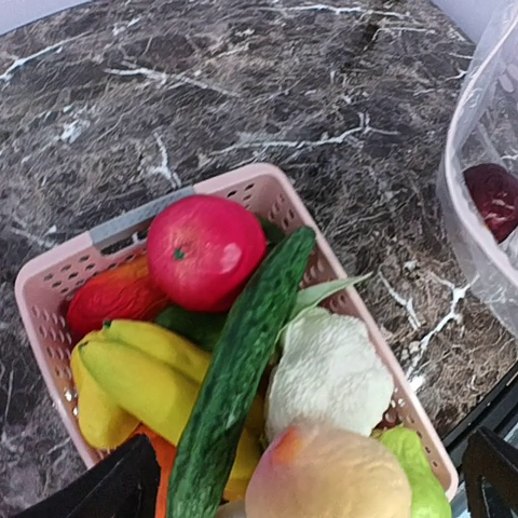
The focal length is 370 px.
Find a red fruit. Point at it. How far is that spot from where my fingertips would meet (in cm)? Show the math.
Where the fingertips would meet: pixel (312, 456), depth ≈ 9.2 cm
Red fruit: pixel (206, 242), depth ≈ 20.3 cm
Ahead = object depth − fingertip depth = 20.3 − 9.2 = 11.1 cm
Right of the fingertips ≈ -5.7 cm
Down from the fingertips ≈ -6.4 cm
Straight-line distance = √(ahead² + right² + down²) = √(11.1² + (-5.7)² + (-6.4)²) = 14.0 cm
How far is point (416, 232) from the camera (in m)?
0.390
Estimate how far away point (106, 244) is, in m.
0.226
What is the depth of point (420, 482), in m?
0.180
